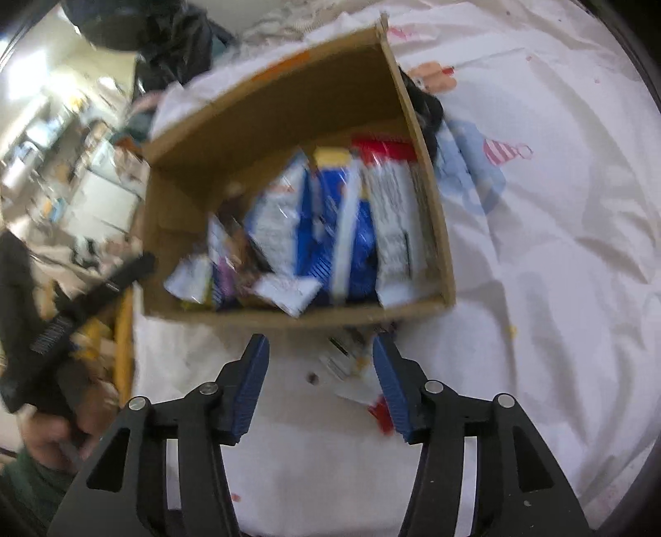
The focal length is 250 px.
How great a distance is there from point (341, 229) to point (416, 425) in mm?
120

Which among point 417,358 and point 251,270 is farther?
point 251,270

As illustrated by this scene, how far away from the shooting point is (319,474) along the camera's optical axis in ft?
0.573

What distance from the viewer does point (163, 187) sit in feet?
0.830

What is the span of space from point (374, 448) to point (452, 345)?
0.103 meters

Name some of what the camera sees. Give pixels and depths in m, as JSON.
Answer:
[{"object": "box", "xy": [288, 123], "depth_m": 0.217}, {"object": "white-and-red snack pack", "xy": [351, 371], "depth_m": 0.174}]

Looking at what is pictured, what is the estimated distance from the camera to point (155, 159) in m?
0.227

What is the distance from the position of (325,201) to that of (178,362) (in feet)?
1.006

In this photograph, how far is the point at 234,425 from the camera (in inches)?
2.55

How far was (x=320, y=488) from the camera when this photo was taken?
168 mm

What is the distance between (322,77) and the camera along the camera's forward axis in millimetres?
156

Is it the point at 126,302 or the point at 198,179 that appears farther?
the point at 126,302

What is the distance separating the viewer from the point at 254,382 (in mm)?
91

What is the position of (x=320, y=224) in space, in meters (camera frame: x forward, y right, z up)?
(0.191, 0.000, 0.038)

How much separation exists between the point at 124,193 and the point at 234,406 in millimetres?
3003

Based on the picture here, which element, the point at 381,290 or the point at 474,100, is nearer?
the point at 381,290

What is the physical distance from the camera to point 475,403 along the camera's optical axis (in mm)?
65

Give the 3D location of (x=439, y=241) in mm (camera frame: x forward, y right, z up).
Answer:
(113, 58, 16)
